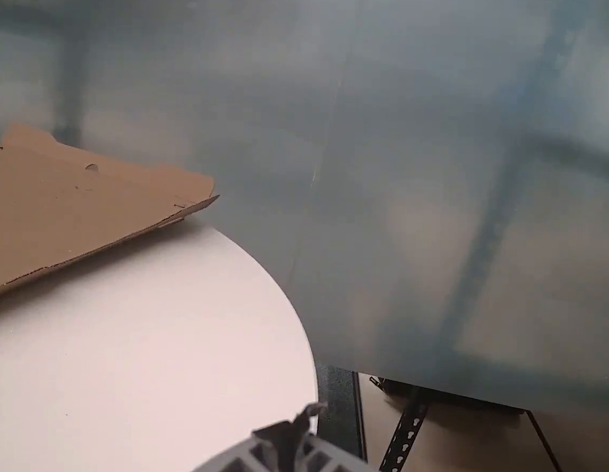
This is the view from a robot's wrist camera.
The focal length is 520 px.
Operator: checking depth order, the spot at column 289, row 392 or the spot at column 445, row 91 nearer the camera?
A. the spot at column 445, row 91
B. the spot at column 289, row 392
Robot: B.
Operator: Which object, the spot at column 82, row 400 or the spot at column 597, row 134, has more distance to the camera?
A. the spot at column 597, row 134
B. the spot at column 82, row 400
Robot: A.
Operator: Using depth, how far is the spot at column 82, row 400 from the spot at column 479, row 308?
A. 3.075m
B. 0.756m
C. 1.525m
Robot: B.
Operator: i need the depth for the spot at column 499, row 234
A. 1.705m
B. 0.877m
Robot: B.
